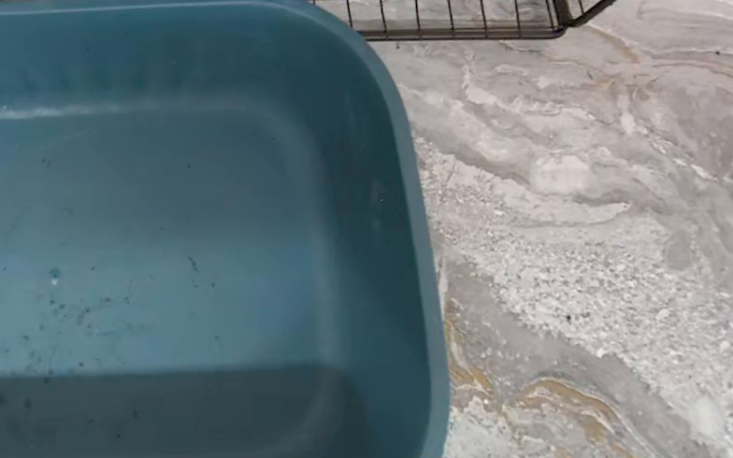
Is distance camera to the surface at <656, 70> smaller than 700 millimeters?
Yes

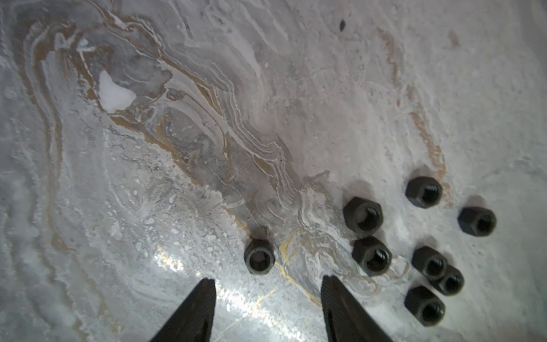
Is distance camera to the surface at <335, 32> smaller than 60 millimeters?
No

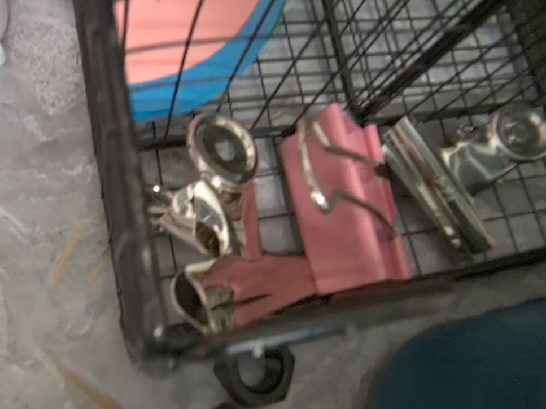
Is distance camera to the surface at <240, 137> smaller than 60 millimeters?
No

